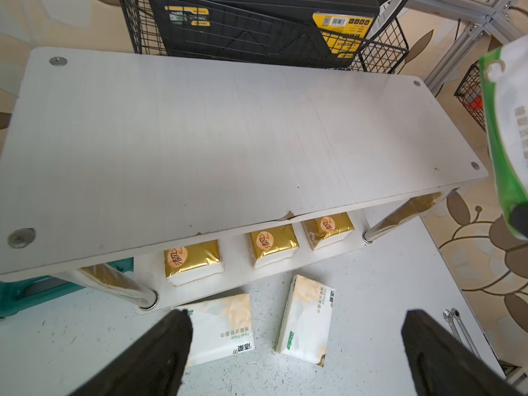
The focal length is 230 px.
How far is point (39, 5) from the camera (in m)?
0.31
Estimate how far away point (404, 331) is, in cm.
10.0
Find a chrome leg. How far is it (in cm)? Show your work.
Pixel: (100, 277)
Edge pixels: (103, 291), (111, 267)
Apparent size = √((111 − 103)² + (291 − 267)²) = 25 px
Physical size ≈ 2.5 cm
Depth = focal length × physical size / apparent size = 230 × 2.5 / 25 = 23.0 cm
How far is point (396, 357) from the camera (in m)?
0.50
